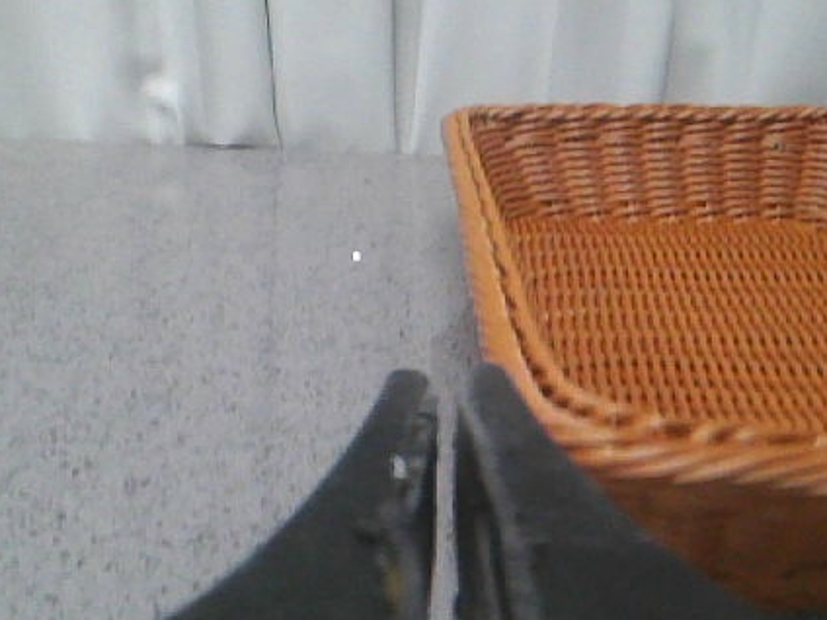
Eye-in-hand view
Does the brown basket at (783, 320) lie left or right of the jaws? right
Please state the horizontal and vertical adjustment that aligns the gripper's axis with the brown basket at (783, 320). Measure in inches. 5.7 inches to the right and 4.4 inches down
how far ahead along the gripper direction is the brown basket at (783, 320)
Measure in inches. about 10.1 inches
